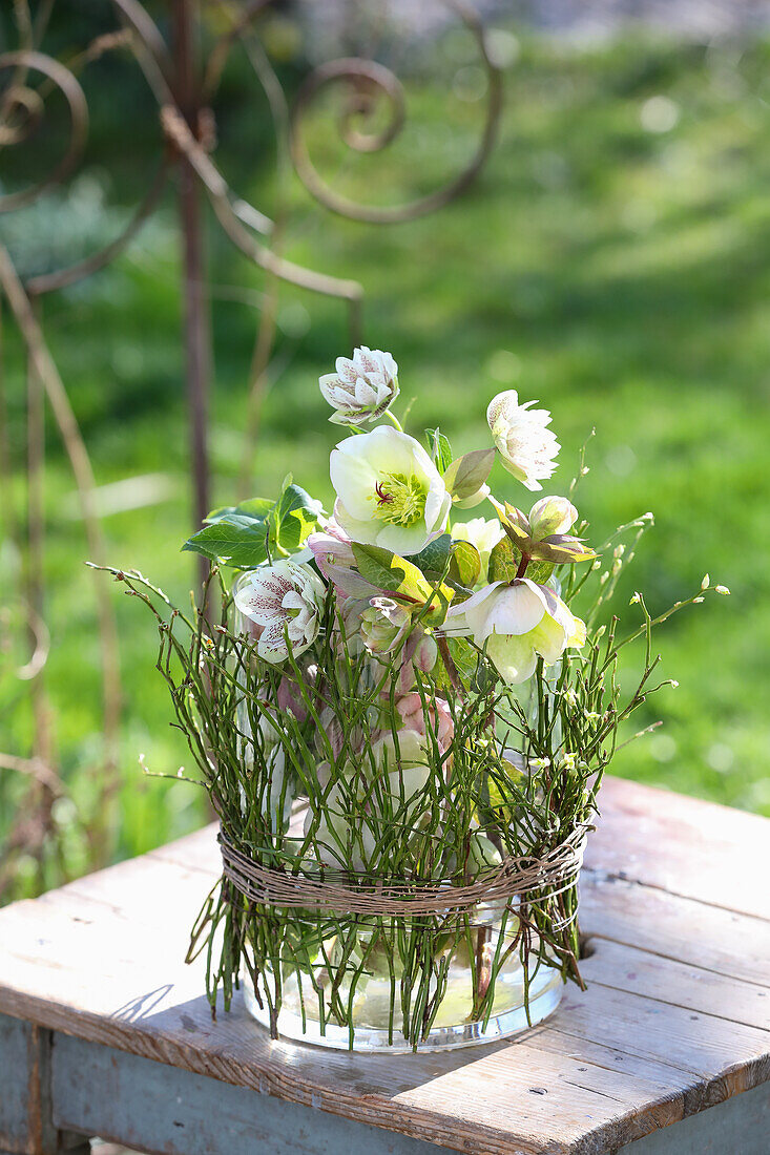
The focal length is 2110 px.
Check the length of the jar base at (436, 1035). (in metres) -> My estimate is 0.137 metres.
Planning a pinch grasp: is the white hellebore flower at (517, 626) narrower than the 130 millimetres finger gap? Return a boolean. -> true
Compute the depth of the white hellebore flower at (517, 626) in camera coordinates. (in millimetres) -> The white hellebore flower at (517, 626) sits about 881 millimetres away.
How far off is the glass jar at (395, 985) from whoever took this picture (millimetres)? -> Roughly 965 millimetres from the viewpoint.
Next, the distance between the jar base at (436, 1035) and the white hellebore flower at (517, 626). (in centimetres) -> About 21.6 centimetres.
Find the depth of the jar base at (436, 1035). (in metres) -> Estimated at 0.976 metres.
